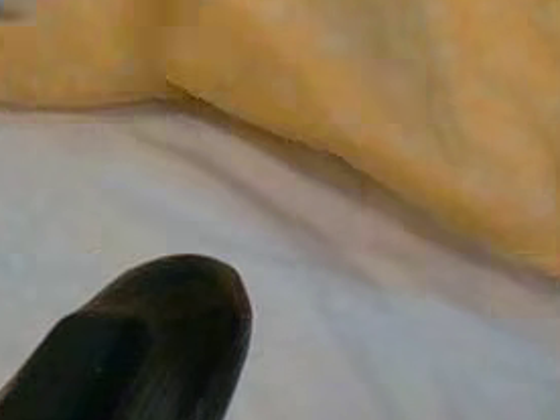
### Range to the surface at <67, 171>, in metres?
About 0.353 m from the camera.

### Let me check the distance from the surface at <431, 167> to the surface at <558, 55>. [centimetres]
Best guess: 8.3 cm.

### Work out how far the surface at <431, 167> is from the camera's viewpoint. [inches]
11.2 in.

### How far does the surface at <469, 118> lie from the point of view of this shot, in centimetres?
Depth: 29.9 cm.

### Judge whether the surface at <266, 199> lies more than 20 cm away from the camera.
Yep

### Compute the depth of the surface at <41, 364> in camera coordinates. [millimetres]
Around 77 mm.

